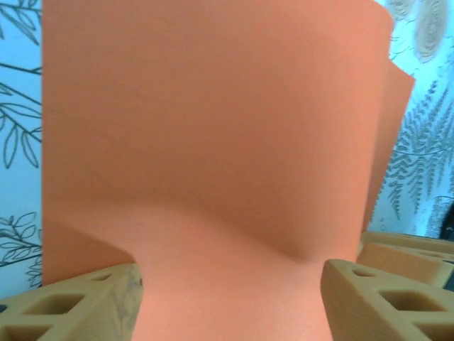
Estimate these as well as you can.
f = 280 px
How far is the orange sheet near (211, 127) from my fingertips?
approximately 2.0 in
